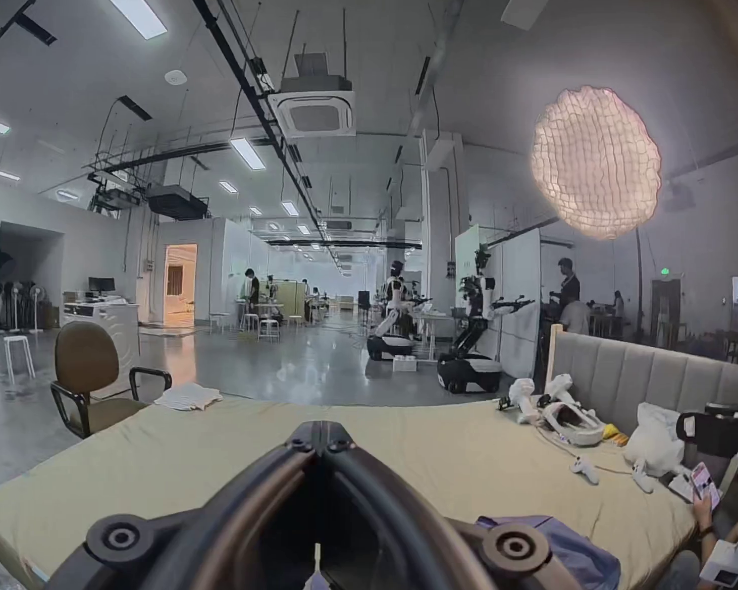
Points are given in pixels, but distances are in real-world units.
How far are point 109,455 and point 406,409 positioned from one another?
47.17 inches

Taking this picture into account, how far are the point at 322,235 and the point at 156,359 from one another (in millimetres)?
5344

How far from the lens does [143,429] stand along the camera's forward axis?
0.729 metres

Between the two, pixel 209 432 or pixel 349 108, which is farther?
pixel 349 108

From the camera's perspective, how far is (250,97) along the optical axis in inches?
116.63

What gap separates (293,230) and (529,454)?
25.697ft

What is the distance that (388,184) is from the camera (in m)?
8.045

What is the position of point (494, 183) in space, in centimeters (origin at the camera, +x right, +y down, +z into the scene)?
(348.2, -298.0, 701.9)

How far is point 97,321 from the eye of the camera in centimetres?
160.3

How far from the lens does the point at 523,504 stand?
53.7cm

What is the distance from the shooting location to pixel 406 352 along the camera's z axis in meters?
4.265

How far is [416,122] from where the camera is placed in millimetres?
4873

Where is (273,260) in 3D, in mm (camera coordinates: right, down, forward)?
(-2610, -983, 7574)

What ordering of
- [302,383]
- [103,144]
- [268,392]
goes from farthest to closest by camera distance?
[103,144], [302,383], [268,392]

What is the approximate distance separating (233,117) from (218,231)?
9.686 ft

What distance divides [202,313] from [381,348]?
4.947 m

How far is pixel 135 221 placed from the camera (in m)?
5.679

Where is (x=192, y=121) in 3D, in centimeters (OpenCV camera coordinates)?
(-388.2, -410.2, 492.6)

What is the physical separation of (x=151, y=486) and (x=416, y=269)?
7.774 meters

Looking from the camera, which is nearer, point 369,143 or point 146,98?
point 146,98

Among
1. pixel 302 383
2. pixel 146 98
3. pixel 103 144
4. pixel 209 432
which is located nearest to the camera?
pixel 209 432

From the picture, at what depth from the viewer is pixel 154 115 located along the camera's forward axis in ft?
14.440
